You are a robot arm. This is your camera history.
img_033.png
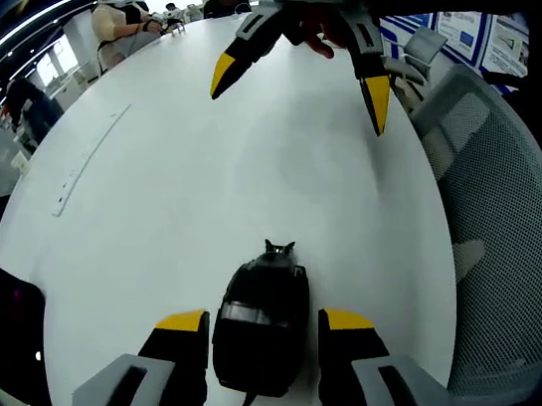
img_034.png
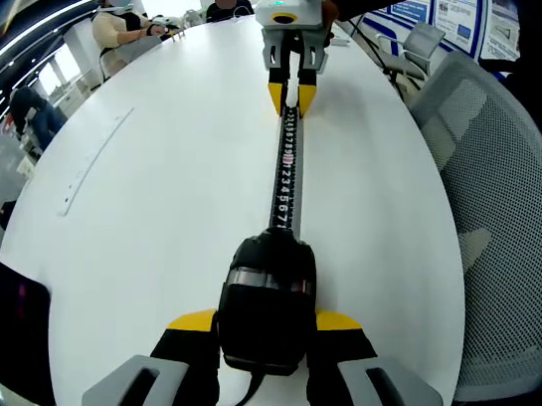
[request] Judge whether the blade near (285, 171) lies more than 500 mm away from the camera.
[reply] no
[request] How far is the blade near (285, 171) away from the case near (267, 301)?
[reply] ~156 mm
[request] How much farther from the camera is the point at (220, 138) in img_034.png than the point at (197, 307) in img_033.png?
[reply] 114 mm
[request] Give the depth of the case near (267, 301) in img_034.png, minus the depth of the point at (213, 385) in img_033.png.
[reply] -33 mm
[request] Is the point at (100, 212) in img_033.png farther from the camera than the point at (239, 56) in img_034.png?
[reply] no
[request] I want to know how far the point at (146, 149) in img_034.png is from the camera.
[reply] ~288 mm
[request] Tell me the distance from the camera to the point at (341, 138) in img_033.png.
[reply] ~260 mm
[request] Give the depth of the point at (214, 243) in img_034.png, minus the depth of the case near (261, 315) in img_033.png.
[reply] 112 mm
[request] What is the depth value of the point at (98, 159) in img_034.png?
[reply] ~305 mm
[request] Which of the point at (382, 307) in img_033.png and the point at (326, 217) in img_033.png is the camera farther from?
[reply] the point at (326, 217) in img_033.png
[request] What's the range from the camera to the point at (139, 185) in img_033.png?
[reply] ~240 mm
